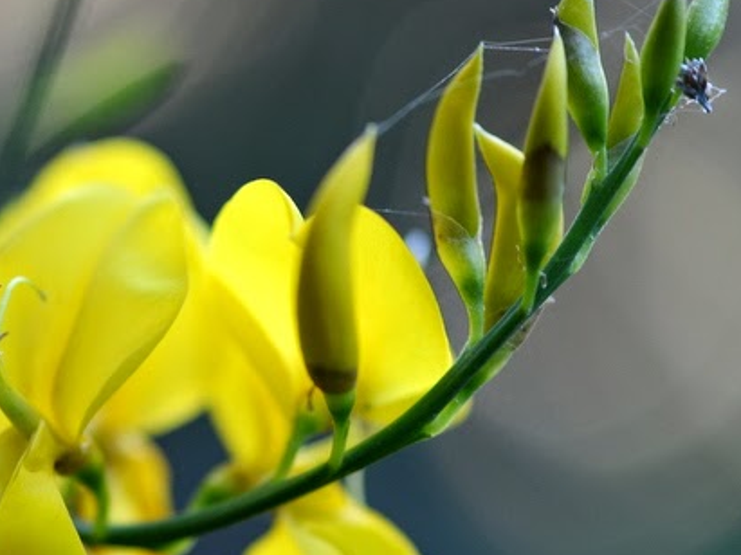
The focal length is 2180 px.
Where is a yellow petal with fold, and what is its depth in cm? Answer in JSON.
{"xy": [121, 312], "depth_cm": 10.1}
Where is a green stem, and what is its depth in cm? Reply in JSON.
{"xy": [420, 408], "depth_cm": 9.4}
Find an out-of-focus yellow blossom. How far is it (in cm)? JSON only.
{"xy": [60, 400], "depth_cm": 10.5}
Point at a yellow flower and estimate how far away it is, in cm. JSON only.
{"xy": [273, 393], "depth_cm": 11.2}
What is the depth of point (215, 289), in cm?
11.0
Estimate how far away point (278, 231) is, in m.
0.106
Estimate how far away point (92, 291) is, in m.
0.102
